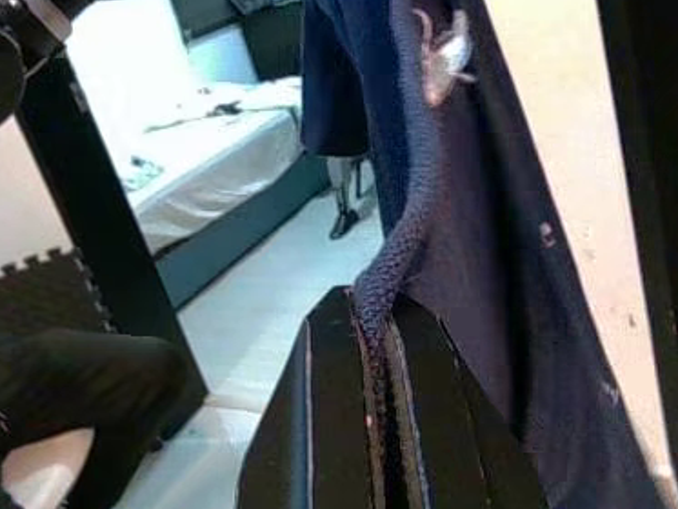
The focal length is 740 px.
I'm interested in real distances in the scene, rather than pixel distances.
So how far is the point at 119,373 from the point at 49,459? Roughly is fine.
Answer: 16 centimeters.
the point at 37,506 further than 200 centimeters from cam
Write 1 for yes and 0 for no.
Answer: 0
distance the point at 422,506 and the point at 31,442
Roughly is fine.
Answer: 116 centimeters.
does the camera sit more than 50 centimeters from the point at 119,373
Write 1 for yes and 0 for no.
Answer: 1
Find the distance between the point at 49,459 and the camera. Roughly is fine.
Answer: 110 centimeters.
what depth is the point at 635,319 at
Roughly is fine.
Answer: 104 centimeters.
